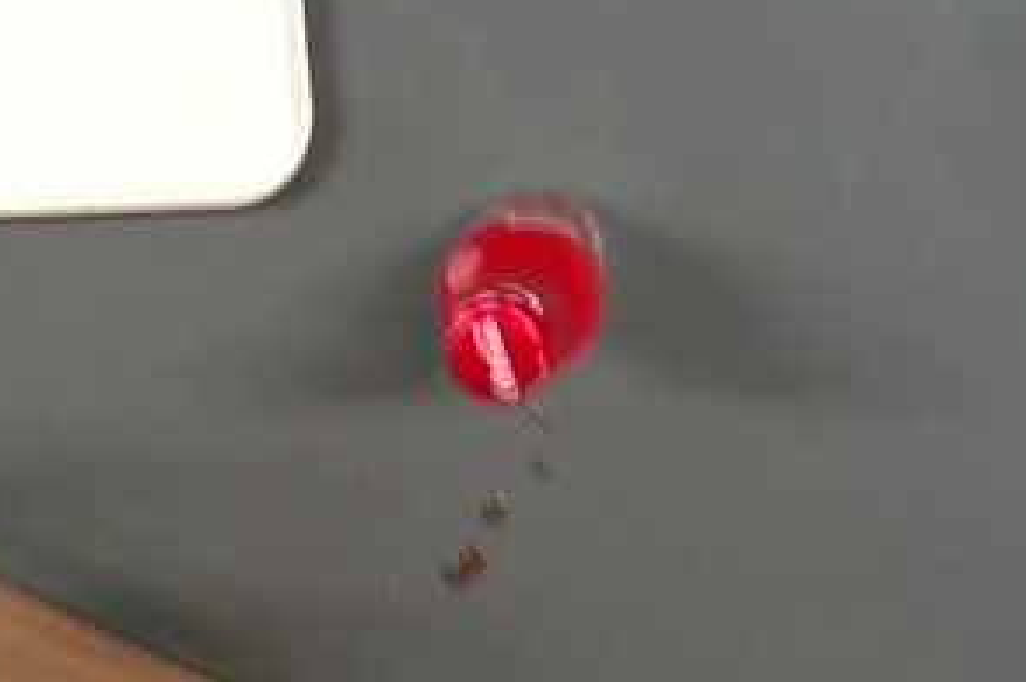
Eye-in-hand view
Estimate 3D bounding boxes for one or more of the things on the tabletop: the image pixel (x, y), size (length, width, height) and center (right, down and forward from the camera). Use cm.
1. red bottle: [520, 288]; [4.6, 4.1, 18.3]; [0.4, -2.5, 43.5] cm

